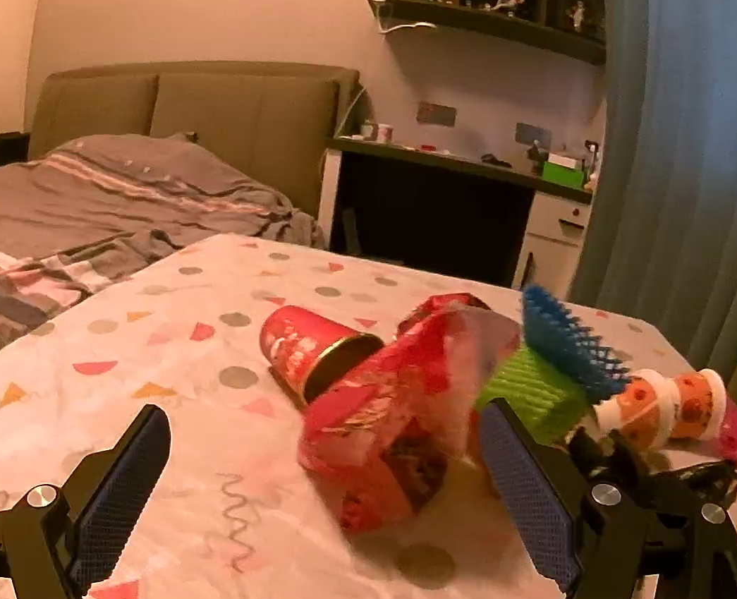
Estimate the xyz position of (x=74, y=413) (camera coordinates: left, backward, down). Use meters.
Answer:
(0.203, -0.242, 0.082)

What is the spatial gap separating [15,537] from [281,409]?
10.15 inches

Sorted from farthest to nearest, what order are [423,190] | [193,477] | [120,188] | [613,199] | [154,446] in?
1. [423,190]
2. [120,188]
3. [613,199]
4. [193,477]
5. [154,446]

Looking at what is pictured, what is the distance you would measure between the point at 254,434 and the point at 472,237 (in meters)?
1.389

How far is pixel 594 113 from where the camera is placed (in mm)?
1671

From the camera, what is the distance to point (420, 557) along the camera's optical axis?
20.4 cm

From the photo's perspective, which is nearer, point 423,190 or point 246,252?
point 246,252

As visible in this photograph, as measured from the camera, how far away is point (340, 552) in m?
0.199

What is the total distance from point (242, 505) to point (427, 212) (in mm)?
1498

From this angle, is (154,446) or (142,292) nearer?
(154,446)

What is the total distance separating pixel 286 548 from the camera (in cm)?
19.5

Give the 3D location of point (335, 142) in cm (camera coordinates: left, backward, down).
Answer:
(10.2, -134.8, -51.5)

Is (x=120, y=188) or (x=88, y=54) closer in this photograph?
(x=120, y=188)

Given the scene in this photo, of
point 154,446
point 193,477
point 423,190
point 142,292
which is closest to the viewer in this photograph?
point 154,446

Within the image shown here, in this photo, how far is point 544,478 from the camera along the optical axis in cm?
8.1

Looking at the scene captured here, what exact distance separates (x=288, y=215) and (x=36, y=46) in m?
2.224

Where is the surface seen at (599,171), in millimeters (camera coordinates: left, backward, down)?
(-762, -1209, -409)

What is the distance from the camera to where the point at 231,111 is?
1.615 m

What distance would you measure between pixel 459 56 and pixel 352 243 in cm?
98.5

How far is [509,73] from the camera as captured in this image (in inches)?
65.85

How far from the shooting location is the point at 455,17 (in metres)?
1.468

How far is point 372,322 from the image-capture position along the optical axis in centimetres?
47.1

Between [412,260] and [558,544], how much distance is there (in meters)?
1.656
